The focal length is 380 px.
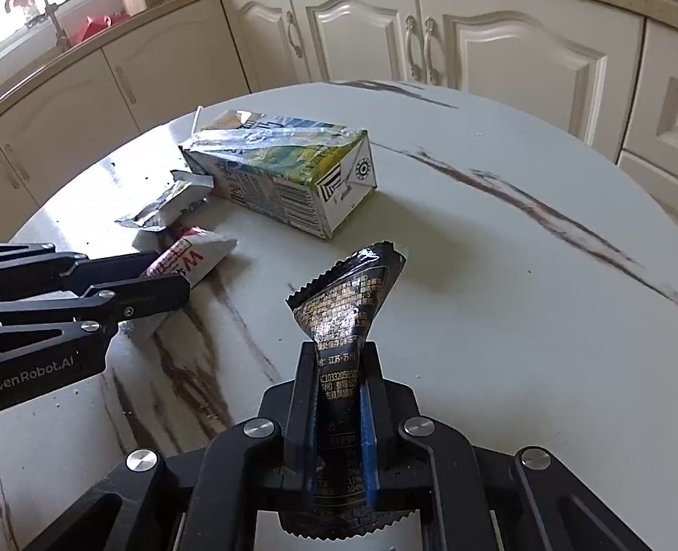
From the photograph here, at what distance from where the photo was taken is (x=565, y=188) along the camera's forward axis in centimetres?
18.8

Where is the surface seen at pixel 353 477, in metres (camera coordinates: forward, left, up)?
(0.093, -0.004, -0.055)

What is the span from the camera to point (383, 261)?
0.121 m

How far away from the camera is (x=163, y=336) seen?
0.173m

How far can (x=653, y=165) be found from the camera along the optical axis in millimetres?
415

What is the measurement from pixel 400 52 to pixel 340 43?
0.189 m

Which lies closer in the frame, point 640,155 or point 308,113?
point 308,113

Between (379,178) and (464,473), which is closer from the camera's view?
(464,473)

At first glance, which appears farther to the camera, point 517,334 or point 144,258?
point 144,258

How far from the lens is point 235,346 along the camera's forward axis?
16.3cm

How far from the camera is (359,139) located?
0.180 metres

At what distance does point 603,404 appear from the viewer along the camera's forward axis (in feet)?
0.375

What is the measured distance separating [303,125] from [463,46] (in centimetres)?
53.7

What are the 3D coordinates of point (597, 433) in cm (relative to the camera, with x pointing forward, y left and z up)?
(10.8, -9.5, -6.0)

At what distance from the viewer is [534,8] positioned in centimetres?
40.4

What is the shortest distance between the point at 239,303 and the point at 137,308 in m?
0.049

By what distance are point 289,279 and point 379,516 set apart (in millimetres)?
118

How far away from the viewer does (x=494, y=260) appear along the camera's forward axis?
0.548 ft

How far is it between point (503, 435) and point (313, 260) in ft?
0.388

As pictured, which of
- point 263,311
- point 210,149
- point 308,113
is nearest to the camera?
point 263,311

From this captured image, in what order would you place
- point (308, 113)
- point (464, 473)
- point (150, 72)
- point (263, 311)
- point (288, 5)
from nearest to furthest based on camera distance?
point (464, 473) < point (263, 311) < point (308, 113) < point (288, 5) < point (150, 72)

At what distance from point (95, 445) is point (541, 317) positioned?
20.9cm

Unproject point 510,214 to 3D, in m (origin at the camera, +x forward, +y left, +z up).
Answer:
(0.182, -0.089, 0.031)
